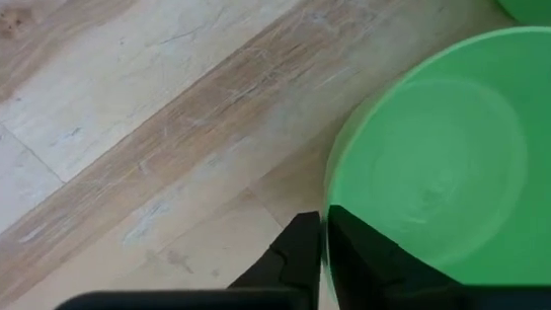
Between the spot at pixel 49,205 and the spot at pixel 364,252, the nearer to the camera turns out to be the spot at pixel 364,252.
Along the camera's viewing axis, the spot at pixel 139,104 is 128 mm out.
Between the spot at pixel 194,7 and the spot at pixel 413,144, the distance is 101 mm.
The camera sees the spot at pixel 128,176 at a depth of 135 mm.
